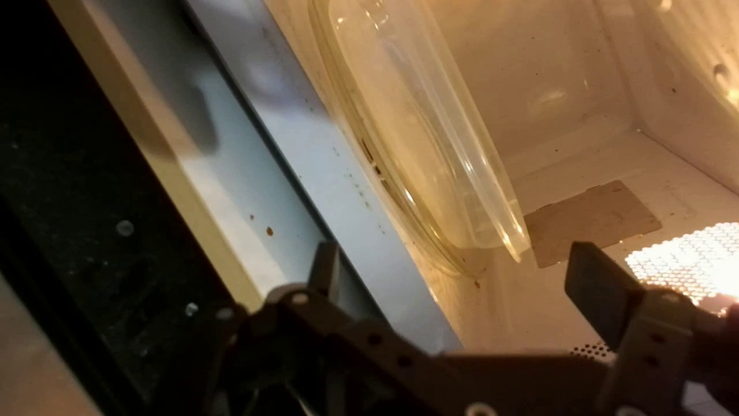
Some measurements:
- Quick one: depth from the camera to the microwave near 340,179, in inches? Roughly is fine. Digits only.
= 10
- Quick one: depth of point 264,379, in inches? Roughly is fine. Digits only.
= 4
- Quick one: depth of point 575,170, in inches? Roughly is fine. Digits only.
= 19
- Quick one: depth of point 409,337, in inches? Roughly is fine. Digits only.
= 11
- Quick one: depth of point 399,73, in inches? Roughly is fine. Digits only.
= 10
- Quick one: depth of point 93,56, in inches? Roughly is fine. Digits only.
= 8
